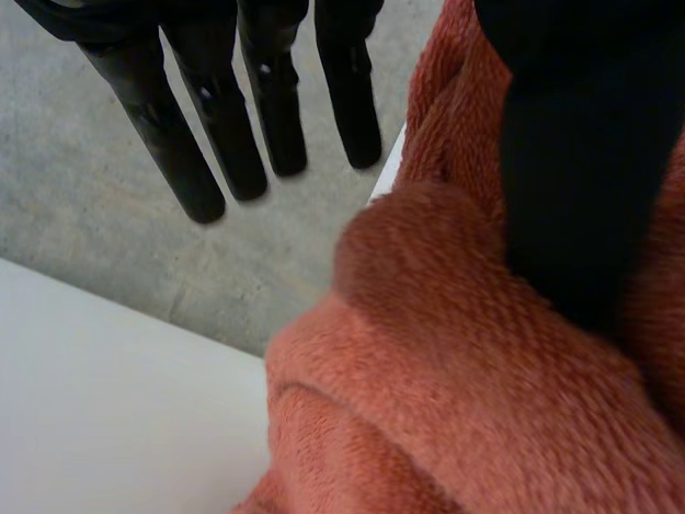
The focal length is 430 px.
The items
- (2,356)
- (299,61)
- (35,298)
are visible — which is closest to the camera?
(2,356)

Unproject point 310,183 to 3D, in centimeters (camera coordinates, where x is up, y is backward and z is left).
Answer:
(7.7, -45.1, 3.3)

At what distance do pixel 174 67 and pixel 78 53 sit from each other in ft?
0.275

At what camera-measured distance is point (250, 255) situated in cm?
44.5

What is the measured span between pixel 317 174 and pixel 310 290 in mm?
123

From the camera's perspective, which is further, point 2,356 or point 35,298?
point 35,298

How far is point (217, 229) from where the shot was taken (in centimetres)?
43.5

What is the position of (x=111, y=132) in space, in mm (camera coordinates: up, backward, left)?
(118, -404, 218)

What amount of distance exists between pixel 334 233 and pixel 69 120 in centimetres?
27.2

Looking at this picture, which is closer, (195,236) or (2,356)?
(2,356)

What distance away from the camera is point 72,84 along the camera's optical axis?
393 mm

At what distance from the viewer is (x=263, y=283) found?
45.0cm

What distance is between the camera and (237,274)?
17.45 inches

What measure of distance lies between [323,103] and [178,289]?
0.791 feet

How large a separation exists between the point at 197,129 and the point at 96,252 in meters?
0.153

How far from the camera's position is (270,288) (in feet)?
1.484

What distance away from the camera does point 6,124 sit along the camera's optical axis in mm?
384

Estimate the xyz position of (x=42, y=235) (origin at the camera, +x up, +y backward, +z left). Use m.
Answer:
(0.020, -0.400, 0.281)

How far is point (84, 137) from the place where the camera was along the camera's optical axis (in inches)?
15.72

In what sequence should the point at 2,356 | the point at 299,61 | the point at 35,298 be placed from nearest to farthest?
the point at 2,356
the point at 35,298
the point at 299,61

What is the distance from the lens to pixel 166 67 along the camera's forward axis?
409mm

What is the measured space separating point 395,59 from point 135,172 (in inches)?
11.39
